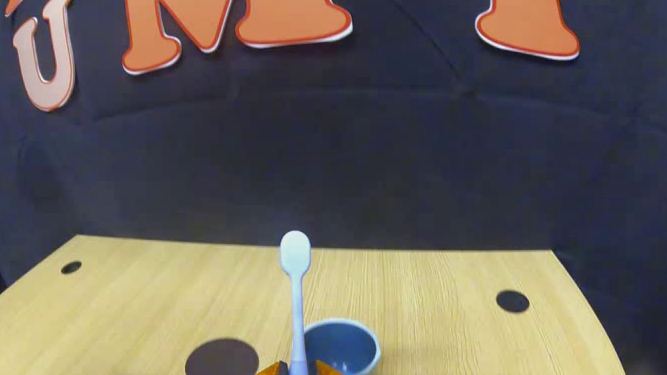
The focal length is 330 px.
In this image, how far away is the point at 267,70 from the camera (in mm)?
398

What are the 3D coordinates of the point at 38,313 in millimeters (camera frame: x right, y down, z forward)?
(-529, 236, 348)

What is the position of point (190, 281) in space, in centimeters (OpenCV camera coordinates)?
(-23.7, 17.4, 47.6)

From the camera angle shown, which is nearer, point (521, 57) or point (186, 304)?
point (521, 57)

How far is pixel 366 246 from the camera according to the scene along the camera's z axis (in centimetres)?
54.5

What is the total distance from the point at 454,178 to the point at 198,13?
17.59 inches

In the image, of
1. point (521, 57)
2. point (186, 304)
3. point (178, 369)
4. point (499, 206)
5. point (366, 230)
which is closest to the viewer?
point (178, 369)

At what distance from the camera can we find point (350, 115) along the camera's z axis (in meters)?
0.422

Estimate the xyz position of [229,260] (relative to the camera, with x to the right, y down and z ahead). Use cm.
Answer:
(-18.5, 14.6, 53.9)

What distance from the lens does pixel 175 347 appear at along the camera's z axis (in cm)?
33.0

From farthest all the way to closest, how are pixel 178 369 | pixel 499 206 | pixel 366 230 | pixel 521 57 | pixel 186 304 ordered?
pixel 366 230
pixel 499 206
pixel 186 304
pixel 521 57
pixel 178 369

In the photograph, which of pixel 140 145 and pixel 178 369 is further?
pixel 140 145

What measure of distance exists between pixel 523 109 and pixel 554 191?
0.165 meters

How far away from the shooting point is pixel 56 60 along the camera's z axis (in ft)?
1.299

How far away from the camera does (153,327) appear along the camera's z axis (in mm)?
364

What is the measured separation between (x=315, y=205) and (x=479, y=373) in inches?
14.41

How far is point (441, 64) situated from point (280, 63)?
0.671 feet

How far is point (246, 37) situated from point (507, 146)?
0.388 m

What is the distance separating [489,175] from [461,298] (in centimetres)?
20.6

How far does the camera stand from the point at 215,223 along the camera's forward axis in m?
0.563

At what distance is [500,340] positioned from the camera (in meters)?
0.325

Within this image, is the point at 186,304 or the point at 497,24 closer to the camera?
the point at 497,24

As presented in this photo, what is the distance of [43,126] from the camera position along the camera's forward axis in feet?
1.588
